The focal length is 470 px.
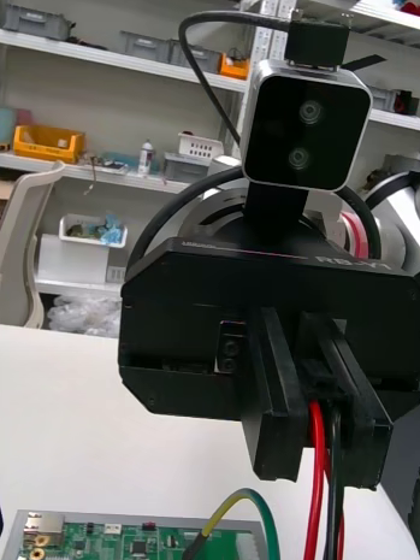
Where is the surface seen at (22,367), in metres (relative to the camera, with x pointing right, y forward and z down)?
(-0.326, 0.831, 0.153)

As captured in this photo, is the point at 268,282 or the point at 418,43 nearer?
the point at 268,282

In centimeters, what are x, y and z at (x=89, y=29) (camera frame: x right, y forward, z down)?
(-68.7, 263.1, -143.0)

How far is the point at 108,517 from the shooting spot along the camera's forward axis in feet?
1.221

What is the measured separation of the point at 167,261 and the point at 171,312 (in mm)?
19

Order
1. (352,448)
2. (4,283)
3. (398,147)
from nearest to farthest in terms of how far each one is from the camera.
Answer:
1. (352,448)
2. (4,283)
3. (398,147)

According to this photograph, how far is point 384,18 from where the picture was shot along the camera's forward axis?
2.407 metres

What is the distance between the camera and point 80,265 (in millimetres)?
2692

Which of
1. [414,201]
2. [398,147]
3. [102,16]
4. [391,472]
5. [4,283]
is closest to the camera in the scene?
[414,201]

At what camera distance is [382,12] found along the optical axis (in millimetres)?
2394

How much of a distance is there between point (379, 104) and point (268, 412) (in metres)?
2.954

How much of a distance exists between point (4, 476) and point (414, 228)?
0.558m

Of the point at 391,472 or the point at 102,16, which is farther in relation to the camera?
the point at 102,16

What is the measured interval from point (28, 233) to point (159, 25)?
1852 mm

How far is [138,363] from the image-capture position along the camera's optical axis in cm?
17.8

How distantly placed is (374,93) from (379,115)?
0.128m

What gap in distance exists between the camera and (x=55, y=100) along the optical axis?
2694 mm

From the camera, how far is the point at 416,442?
2.193 m

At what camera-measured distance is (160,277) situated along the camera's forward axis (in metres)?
0.166

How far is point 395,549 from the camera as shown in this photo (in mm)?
597

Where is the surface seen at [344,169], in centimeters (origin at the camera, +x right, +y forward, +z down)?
(5.2, 18.0, -4.3)

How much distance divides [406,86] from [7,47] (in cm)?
239.9

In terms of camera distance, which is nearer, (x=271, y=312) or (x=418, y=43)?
(x=271, y=312)
